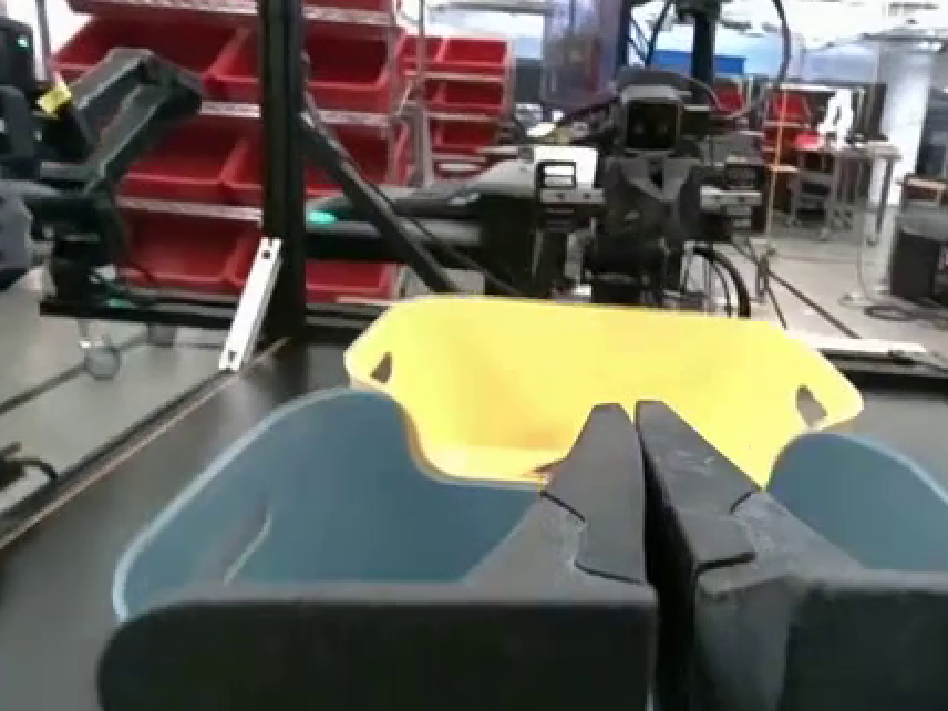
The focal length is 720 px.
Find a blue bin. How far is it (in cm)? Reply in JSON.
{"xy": [313, 508], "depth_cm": 32.7}
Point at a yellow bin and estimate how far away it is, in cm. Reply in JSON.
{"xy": [497, 368], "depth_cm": 55.5}
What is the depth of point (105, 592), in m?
0.375
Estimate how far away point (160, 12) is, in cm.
250.8
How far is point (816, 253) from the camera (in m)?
5.125
